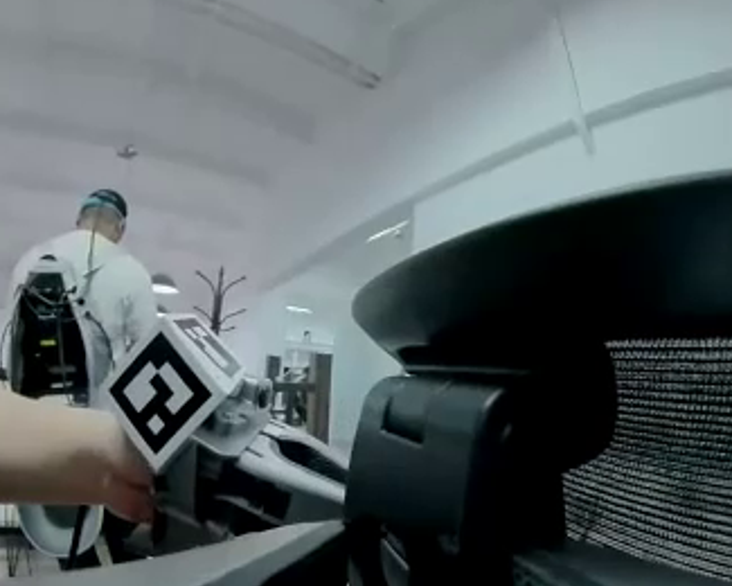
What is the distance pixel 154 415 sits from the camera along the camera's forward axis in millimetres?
175

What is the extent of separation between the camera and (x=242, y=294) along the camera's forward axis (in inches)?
184.51

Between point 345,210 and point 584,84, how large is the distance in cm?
183.7

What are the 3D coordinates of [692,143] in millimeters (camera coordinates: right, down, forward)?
(1040, -555, 810)

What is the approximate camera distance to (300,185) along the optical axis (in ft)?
11.860

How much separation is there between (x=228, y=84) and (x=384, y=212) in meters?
2.155

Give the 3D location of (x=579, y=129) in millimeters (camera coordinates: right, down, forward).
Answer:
(808, -675, 1152)

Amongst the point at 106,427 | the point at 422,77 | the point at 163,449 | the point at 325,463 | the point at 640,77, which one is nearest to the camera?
the point at 163,449

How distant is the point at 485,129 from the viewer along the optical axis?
1594mm

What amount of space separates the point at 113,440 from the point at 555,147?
161.1 centimetres

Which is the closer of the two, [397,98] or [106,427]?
[106,427]

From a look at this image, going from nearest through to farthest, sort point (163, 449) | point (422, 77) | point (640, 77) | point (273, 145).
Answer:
point (163, 449) < point (640, 77) < point (422, 77) < point (273, 145)

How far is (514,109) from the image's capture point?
1456mm

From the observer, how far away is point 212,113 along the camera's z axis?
329.0 centimetres

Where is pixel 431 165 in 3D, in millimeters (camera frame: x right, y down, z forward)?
(355, -730, 1897)

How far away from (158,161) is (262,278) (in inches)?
74.32

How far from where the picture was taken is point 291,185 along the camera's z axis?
3.899 m

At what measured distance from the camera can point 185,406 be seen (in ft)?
0.576

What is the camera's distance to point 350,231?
8.380 ft

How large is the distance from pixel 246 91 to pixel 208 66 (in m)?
0.428

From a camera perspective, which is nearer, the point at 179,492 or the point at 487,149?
the point at 179,492

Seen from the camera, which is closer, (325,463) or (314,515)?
(314,515)

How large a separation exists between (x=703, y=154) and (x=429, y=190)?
1320mm
